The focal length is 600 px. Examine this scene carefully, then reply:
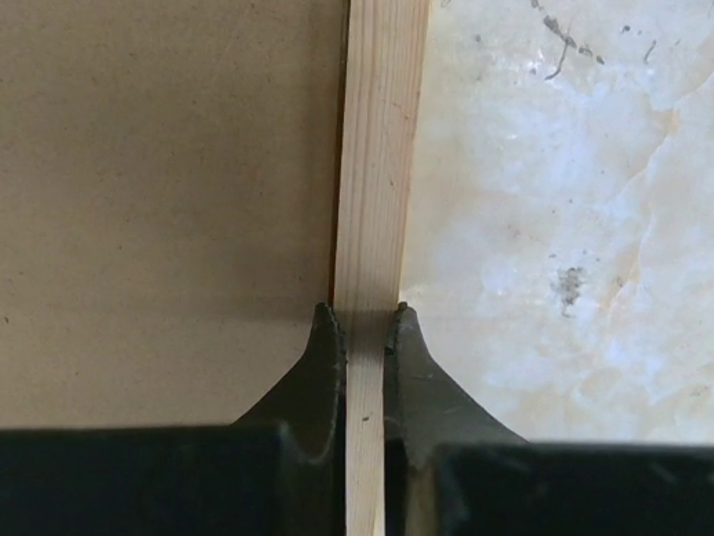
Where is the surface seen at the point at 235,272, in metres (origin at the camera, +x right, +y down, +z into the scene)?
(-0.031, 0.001, 0.156)

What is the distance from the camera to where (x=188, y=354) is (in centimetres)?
16.6

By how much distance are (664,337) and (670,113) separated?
2.52 inches

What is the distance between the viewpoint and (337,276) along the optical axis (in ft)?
0.488

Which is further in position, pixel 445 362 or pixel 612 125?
pixel 445 362

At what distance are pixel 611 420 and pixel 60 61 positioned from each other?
17.7 cm

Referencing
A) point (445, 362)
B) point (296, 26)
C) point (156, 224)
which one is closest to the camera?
point (296, 26)

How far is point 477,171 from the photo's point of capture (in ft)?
0.478

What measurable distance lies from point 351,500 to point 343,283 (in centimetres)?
10.3

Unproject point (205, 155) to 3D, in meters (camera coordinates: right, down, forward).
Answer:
(-0.036, -0.027, 0.142)

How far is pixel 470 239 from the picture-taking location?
0.154 meters

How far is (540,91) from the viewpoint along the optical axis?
137 millimetres

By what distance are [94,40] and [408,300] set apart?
98mm

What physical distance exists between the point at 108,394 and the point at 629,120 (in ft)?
0.513

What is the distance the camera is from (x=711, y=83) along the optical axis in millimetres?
135

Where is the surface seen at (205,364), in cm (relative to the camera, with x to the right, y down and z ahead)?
(-4.2, 2.6, 16.8)

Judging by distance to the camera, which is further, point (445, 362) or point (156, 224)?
point (445, 362)

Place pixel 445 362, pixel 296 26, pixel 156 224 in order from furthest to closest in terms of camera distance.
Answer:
1. pixel 445 362
2. pixel 156 224
3. pixel 296 26

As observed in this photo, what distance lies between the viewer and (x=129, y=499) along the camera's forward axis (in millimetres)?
33

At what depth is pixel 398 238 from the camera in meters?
0.145

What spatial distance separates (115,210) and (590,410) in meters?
0.145

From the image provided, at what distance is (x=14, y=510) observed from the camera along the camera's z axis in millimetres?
33

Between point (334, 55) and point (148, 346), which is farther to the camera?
point (148, 346)
